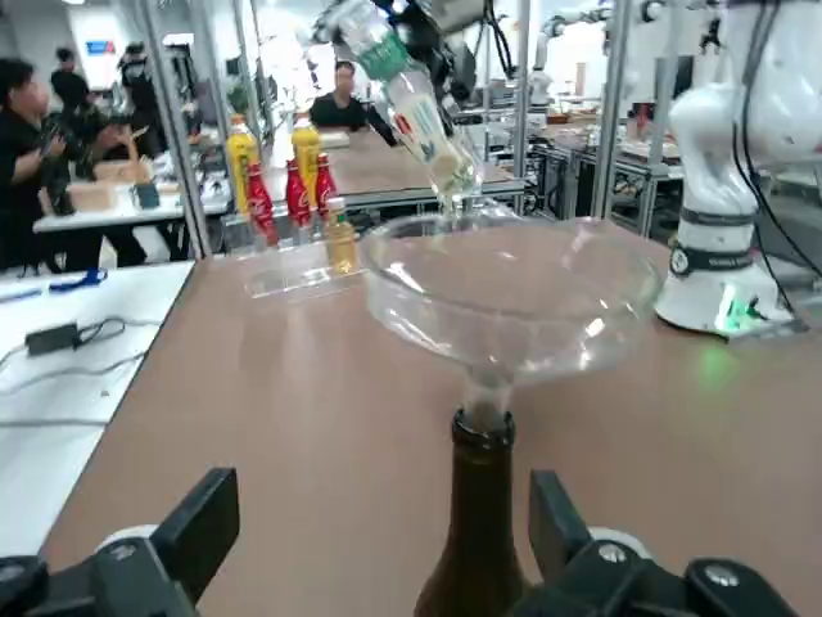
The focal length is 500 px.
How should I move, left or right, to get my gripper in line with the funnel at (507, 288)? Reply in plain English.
Right, as far as I can tell.
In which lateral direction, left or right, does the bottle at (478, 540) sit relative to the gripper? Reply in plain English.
Right, no doubt.
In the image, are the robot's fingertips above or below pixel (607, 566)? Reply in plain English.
In the image, the robot's fingertips are above pixel (607, 566).
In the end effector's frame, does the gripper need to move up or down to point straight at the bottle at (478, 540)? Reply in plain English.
The gripper should go down.
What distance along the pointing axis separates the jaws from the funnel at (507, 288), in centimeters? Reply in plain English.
Around 7.8 cm to go.
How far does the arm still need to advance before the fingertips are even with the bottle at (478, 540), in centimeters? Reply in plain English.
It's 8.8 cm.
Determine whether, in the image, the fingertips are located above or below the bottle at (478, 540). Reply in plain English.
In the image, the fingertips are above the bottle at (478, 540).
